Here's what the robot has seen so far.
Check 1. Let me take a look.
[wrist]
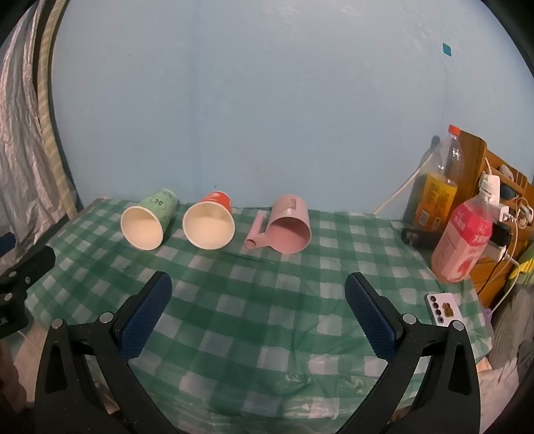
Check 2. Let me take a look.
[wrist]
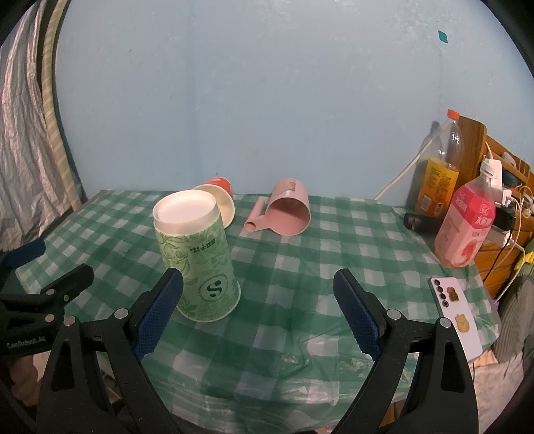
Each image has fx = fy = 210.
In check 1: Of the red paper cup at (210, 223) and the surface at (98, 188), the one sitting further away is the surface at (98, 188).
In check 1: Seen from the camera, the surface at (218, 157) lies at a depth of 0.418 m.
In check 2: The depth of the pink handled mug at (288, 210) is 0.390 m.
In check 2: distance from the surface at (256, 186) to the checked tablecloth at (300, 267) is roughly 0.237 m
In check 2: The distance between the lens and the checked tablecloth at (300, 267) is 0.285 m.
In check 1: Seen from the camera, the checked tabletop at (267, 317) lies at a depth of 0.238 m.
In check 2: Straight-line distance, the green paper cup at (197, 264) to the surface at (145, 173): 0.423 m.
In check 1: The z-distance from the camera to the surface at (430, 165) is 0.351 m.
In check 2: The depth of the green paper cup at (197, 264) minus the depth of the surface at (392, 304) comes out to -0.046 m.
